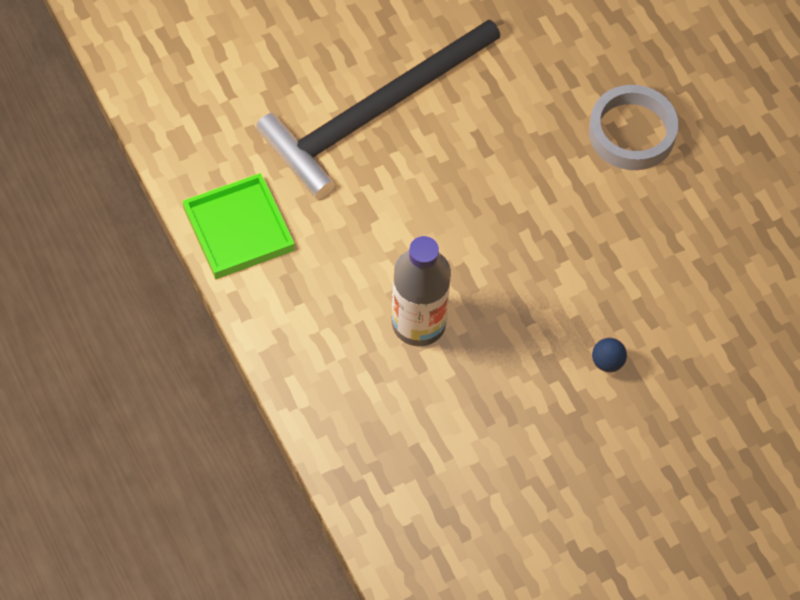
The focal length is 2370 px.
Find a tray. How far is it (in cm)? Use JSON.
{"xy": [238, 226], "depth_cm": 256.5}
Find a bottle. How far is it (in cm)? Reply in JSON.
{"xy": [421, 293], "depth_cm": 240.4}
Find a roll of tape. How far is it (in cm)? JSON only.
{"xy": [643, 100], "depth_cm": 264.2}
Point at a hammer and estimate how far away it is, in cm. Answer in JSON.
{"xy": [366, 110], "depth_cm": 261.2}
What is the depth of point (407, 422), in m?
2.465
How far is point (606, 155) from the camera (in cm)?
260.7
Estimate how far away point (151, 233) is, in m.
3.622
